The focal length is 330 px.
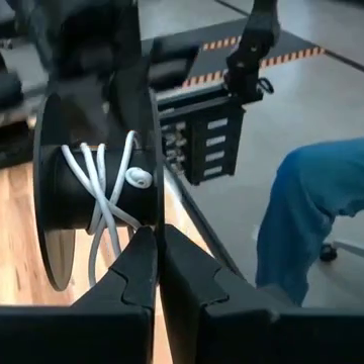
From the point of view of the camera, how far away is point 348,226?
4.688 feet

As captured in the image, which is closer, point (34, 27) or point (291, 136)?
point (34, 27)

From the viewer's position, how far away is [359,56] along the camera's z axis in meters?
2.52

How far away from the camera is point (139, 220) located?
120mm

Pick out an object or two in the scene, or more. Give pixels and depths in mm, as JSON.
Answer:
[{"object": "black puck", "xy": [67, 205], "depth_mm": 118}]

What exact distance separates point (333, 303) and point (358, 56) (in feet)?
6.59

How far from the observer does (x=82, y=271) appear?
1.385 feet

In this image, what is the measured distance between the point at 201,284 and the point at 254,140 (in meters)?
1.83

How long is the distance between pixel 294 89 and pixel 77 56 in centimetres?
223.5

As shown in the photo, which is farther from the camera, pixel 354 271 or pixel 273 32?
pixel 354 271

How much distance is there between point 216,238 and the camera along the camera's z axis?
0.47 metres

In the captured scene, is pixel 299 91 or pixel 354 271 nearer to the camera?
pixel 354 271

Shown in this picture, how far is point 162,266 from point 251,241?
1317mm

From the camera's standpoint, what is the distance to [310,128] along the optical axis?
1933mm

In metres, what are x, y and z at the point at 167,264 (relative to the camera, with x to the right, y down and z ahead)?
(-0.004, 0.021, 0.083)

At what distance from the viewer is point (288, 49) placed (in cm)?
265.5

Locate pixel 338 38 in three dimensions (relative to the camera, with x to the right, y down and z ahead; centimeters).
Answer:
(119.8, -112.7, 278.5)

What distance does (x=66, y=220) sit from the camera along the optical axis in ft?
0.39
